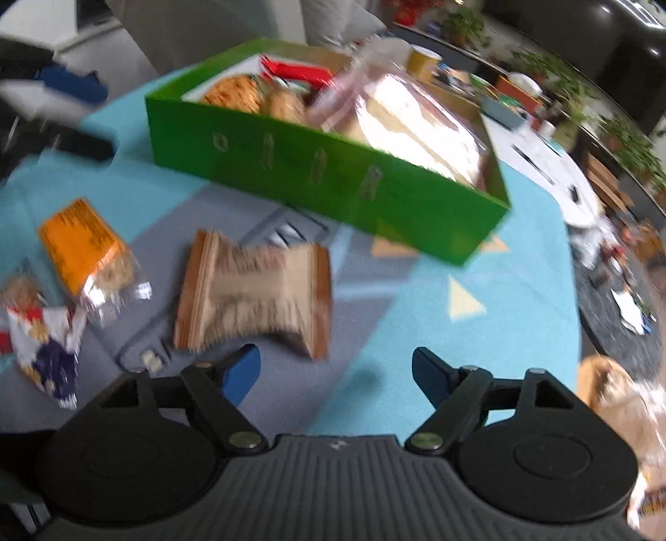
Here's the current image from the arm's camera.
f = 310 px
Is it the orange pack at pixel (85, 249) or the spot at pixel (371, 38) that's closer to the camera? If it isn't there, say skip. orange pack at pixel (85, 249)
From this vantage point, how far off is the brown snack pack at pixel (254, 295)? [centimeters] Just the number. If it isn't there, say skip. 15.7
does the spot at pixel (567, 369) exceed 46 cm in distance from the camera no
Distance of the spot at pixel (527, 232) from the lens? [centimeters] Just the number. 28.9
